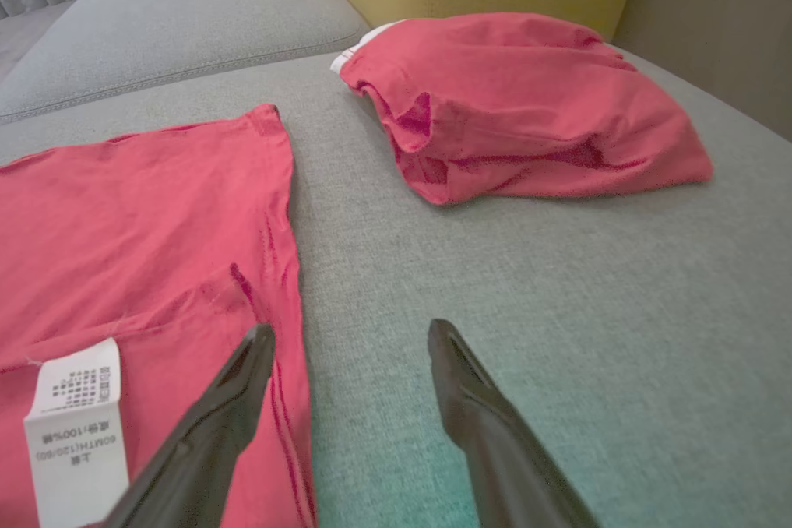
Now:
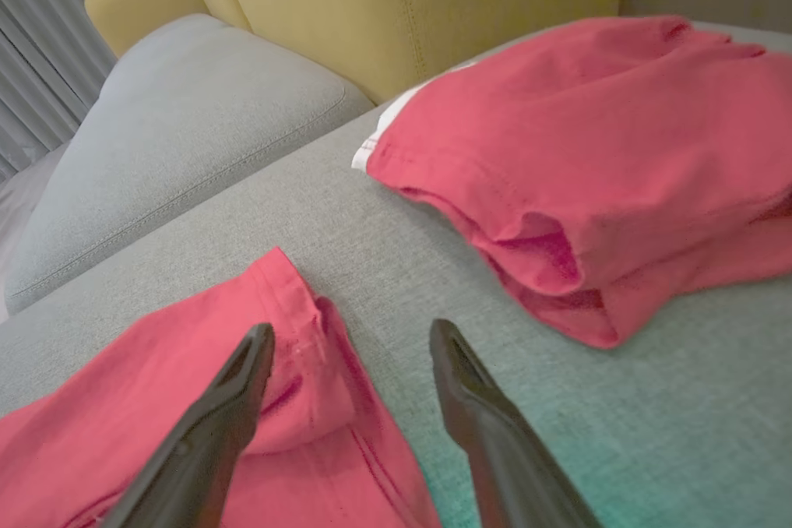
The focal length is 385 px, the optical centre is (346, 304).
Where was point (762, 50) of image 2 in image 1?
[634, 69]
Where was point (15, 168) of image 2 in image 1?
[5, 11]
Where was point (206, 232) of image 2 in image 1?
[199, 93]
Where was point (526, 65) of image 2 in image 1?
[468, 25]
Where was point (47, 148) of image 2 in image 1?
[46, 1]
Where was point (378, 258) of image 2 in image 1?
[325, 135]
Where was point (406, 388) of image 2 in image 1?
[311, 207]
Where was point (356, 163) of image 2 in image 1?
[334, 66]
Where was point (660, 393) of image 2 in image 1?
[460, 238]
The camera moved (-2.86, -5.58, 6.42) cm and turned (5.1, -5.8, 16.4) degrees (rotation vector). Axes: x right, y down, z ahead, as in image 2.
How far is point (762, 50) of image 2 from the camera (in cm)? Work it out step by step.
Match in image 1: (634, 69)
Lens distortion: too large to triangulate
Depth by eye ≈ 14.3 cm
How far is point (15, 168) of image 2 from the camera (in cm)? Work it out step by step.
Match in image 1: (5, 11)
Lens distortion: too large to triangulate
Depth by eye ≈ 293.9 cm
